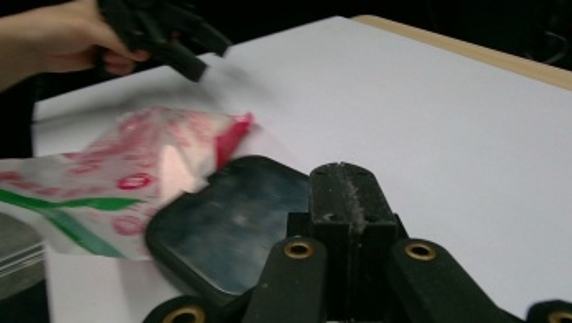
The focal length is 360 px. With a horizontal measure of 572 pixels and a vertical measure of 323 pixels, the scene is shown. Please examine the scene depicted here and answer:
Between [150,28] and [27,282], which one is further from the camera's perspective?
[27,282]

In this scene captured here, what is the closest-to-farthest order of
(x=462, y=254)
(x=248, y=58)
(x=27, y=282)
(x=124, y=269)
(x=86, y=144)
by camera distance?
(x=462, y=254) < (x=124, y=269) < (x=86, y=144) < (x=248, y=58) < (x=27, y=282)

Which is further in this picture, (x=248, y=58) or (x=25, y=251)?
(x=25, y=251)

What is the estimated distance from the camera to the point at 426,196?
0.271 meters

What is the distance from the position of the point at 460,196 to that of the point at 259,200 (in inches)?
6.79

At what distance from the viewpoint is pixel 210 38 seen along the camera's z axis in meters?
0.436

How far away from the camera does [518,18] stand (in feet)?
4.275

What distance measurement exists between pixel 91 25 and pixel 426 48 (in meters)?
0.411

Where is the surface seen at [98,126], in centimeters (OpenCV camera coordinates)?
(-21.9, -4.1, 42.9)

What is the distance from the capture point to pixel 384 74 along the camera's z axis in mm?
441

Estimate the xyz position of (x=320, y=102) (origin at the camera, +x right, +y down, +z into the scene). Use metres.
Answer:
(0.040, -0.066, 0.404)

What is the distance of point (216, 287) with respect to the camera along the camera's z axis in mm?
136

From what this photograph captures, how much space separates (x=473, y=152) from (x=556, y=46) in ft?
4.201

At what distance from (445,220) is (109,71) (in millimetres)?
399

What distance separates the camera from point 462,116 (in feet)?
1.150

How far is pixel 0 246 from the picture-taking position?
1.296 metres

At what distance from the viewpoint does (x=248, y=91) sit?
17.77 inches

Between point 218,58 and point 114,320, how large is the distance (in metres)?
0.416

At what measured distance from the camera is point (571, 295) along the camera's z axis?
196 millimetres

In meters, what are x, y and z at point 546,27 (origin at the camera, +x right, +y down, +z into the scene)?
(0.927, -0.478, 1.226)

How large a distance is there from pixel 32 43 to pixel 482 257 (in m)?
0.451

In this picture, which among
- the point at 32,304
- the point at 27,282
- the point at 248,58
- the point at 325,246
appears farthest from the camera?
the point at 27,282

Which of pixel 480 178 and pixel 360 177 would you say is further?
pixel 480 178
